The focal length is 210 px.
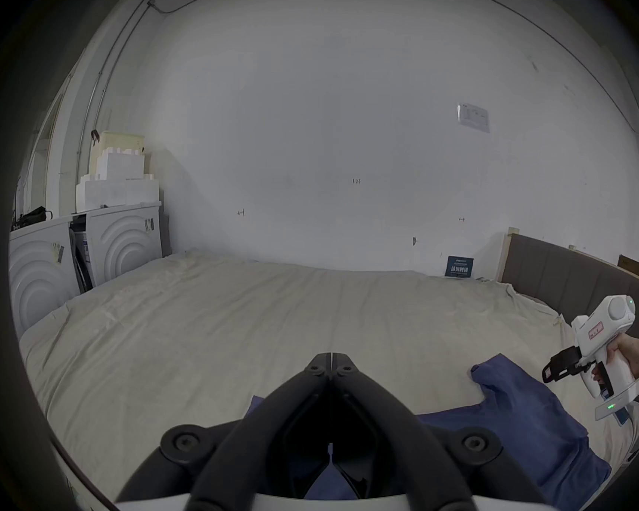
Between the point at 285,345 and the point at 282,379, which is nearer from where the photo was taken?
the point at 282,379

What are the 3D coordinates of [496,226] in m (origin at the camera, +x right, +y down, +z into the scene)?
(1.033, -0.180, 0.939)

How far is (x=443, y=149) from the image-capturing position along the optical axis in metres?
0.909

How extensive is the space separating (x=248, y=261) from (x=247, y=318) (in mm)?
576

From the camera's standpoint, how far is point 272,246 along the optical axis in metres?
1.174

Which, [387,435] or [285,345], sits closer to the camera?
[387,435]

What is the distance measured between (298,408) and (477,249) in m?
1.309

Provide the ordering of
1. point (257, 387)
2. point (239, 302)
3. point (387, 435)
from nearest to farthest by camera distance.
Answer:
point (387, 435) → point (257, 387) → point (239, 302)

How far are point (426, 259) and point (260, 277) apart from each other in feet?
2.822

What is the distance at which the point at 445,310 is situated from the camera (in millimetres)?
629

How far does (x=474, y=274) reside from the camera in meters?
1.024

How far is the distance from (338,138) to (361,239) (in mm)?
548

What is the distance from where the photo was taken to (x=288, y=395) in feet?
0.225

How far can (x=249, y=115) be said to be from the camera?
40.10 inches

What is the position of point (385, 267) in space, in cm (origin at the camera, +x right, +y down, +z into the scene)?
(35.9, 6.1, 110.1)

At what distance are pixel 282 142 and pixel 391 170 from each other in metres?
0.595

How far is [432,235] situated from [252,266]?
3.129 feet

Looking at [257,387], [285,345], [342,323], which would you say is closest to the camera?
[257,387]

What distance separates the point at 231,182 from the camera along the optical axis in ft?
3.700

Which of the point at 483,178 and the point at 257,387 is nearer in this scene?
the point at 257,387

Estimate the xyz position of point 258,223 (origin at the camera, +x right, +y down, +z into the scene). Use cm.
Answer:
(-34.2, -18.2, 115.7)

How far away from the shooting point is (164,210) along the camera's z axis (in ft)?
4.089

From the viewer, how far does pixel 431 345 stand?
0.456 m
